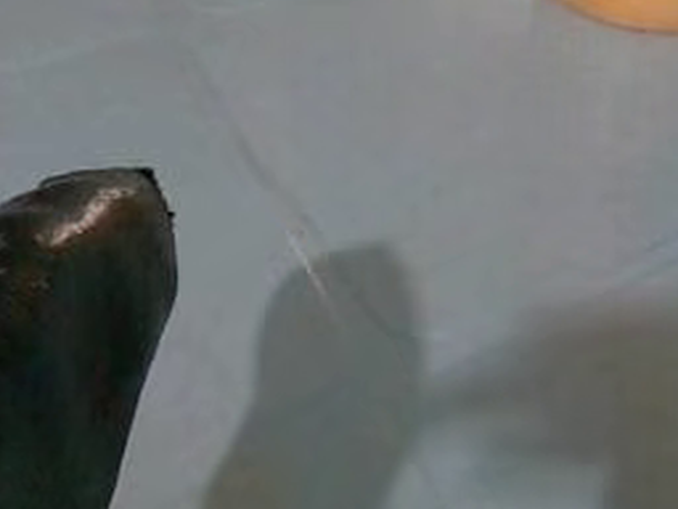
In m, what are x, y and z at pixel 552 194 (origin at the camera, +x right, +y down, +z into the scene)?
(0.037, -0.010, 0.182)

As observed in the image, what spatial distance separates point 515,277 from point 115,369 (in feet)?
0.283

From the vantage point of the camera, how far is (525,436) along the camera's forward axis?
0.464ft

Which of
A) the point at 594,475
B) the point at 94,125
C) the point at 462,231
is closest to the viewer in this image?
the point at 594,475

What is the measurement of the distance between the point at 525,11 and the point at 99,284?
170 mm

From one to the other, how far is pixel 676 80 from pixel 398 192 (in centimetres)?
7.0

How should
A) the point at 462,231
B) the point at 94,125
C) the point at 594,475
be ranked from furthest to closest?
the point at 94,125, the point at 462,231, the point at 594,475

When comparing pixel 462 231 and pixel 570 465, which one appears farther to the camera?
pixel 462 231

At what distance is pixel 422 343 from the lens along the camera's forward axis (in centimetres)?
15.5

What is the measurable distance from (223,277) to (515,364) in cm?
4.7

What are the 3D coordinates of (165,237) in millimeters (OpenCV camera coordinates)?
(-17, -2, 109)

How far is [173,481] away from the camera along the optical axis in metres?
0.137

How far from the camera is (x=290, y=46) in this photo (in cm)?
22.4

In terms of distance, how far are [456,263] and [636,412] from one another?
3.8 centimetres

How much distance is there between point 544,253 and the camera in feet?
0.558

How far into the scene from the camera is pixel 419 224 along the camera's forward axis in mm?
177

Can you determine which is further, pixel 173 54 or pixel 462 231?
pixel 173 54

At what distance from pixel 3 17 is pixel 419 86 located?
0.303 ft

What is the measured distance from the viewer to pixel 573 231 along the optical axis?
0.572 feet

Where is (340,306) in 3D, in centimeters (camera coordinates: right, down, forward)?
(0.0, 0.7, 16.1)

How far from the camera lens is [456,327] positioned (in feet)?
0.516

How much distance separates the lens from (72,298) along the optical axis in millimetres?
81
